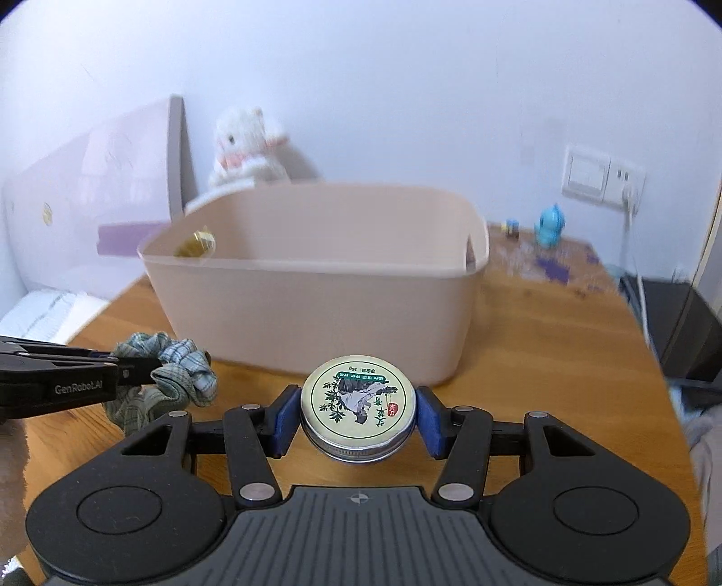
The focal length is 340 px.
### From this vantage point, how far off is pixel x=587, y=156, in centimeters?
Around 45.4 centimeters.

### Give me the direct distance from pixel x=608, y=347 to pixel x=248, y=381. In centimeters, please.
Around 38.9 centimeters.

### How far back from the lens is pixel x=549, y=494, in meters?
Roughly 0.051 meters from the viewpoint.

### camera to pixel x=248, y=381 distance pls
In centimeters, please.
It's 29.3 centimeters away.

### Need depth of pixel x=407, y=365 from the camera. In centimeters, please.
It's 25.8 centimeters away.

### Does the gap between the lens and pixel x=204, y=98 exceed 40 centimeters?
yes

